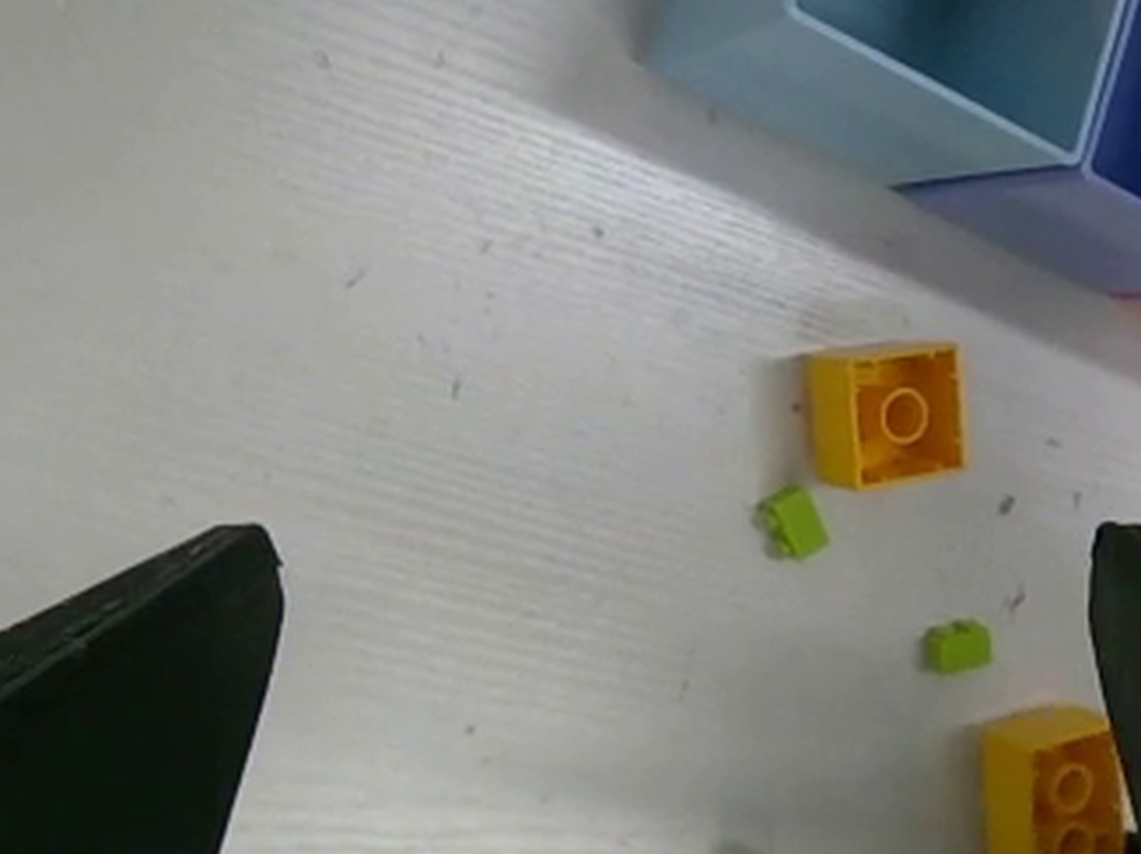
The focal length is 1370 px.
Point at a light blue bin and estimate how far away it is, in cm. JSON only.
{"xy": [792, 54], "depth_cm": 26.7}
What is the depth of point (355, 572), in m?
0.291
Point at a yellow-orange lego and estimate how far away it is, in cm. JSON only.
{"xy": [894, 400], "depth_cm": 33.5}
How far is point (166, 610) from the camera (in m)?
0.123
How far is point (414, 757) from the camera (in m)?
0.300
